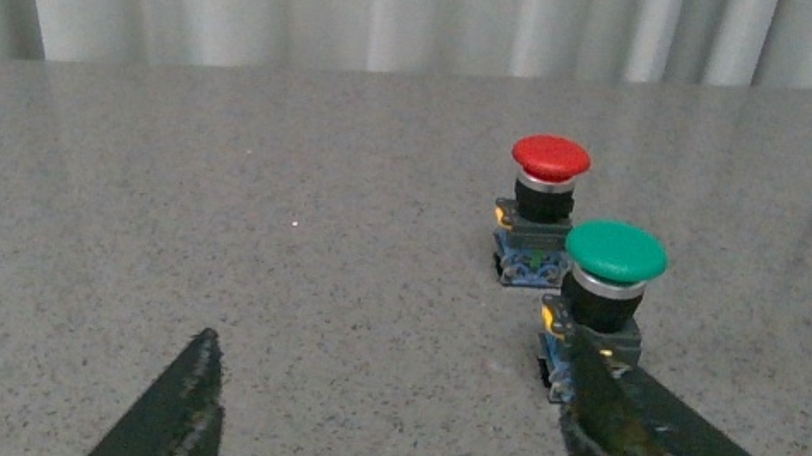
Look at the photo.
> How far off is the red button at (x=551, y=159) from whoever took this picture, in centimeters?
Looks like 34 cm.
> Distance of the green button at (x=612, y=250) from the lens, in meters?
Looks like 0.26 m.
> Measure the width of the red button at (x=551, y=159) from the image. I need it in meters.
0.04 m
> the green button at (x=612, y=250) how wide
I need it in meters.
Roughly 0.04 m.
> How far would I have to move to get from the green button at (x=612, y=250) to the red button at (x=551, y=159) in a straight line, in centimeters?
8 cm or so.
